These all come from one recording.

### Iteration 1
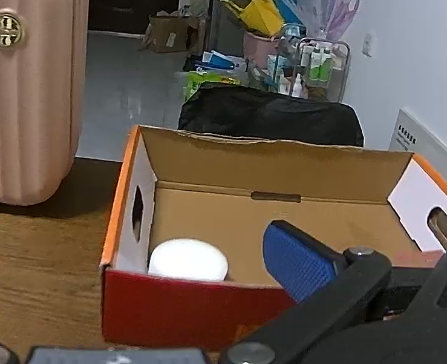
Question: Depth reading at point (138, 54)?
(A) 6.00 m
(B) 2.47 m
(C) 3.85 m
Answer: (C)

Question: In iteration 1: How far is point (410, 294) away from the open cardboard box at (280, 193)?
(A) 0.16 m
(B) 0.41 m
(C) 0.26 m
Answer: (B)

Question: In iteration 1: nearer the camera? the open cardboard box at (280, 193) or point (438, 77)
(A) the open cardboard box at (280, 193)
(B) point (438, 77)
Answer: (A)


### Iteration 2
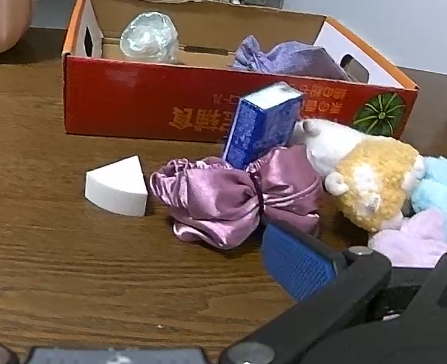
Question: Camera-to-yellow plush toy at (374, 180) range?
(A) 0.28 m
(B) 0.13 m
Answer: (A)

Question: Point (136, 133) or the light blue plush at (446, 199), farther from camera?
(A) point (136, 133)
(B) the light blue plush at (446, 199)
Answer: (A)

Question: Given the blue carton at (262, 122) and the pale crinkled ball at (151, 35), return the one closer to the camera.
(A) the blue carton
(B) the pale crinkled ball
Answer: (A)

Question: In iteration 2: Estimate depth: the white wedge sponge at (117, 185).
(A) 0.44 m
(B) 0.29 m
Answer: (B)

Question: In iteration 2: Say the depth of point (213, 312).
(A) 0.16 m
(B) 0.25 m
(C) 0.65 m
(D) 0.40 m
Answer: (B)

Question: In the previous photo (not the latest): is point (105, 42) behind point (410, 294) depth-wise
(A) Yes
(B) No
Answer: (A)

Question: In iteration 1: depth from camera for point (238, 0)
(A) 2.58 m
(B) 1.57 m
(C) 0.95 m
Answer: (A)

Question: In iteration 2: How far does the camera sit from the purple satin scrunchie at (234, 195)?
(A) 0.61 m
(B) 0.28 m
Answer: (B)

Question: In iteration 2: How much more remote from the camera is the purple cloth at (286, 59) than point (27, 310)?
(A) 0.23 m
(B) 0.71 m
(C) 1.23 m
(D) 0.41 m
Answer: (A)

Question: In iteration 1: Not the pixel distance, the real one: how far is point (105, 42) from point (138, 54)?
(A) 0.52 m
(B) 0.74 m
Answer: (A)

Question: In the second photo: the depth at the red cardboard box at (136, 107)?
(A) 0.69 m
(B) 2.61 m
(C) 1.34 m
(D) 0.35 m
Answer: (D)

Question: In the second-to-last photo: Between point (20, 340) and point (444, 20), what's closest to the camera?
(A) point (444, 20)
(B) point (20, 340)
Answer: (B)

